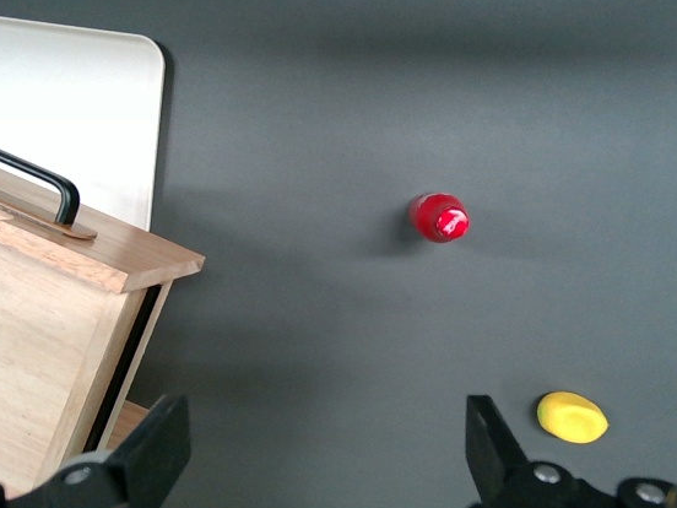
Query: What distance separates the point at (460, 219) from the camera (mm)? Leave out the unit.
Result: 412
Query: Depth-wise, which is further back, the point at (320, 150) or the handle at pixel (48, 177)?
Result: point at (320, 150)
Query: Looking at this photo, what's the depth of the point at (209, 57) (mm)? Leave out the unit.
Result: 588
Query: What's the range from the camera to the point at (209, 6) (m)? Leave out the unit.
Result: 0.580
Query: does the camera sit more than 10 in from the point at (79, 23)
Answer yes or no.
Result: Yes.
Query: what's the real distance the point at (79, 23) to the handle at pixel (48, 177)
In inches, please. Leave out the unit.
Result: 14.2
